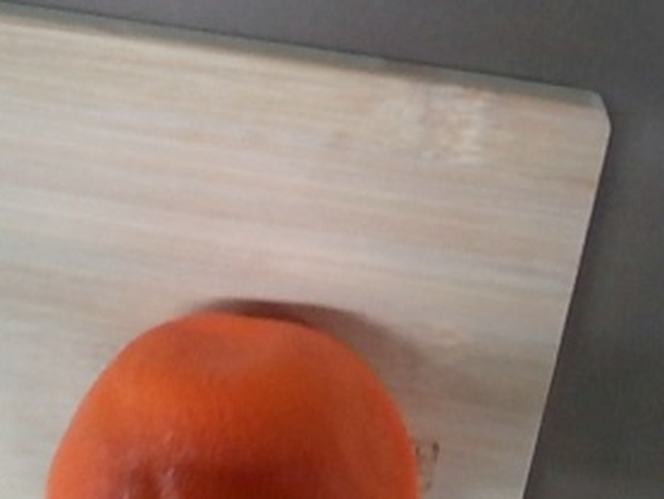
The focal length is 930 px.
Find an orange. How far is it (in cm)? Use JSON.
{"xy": [237, 495], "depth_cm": 16.5}
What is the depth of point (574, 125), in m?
0.19
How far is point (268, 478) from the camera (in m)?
0.17
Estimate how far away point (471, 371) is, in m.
0.21
